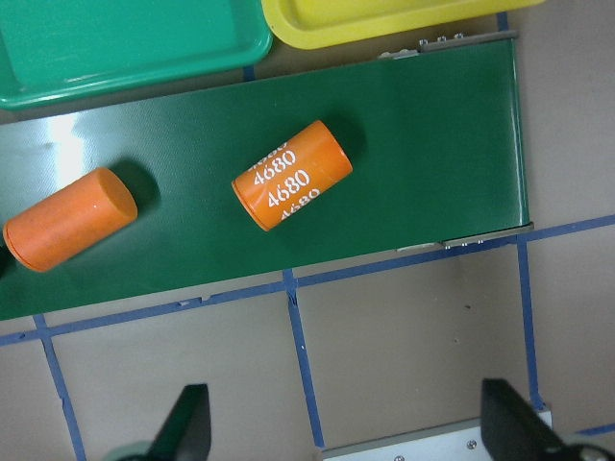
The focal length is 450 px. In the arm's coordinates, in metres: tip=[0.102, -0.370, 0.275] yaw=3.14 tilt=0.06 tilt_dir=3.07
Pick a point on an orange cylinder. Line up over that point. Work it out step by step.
Orange cylinder: pixel (94, 206)
Going straight down, the gripper lands at: (306, 257)
Gap right in the picture: about -0.156 m
Gap up in the picture: about 0.061 m
Picture right, in the arm's axes = (cos(yaw), sin(yaw)) = (cos(3.14), sin(3.14)) = (-1.000, 0.002)
Picture up, in the arm's axes = (-sin(yaw), cos(yaw)) = (-0.002, -1.000)
Move = gap right * picture right + gap up * picture up = -0.156 * (-1.000, 0.002) + 0.061 * (-0.002, -1.000) = (0.156, -0.061) m
Target = tip + move = (0.102, -0.370) + (0.156, -0.061) = (0.258, -0.431) m
Distance to move = sqrt(0.156^2 + (-0.061)^2) = 0.168 m
Lined up before moving (within 0.02 m)? 0.168 >= 0.02, so no
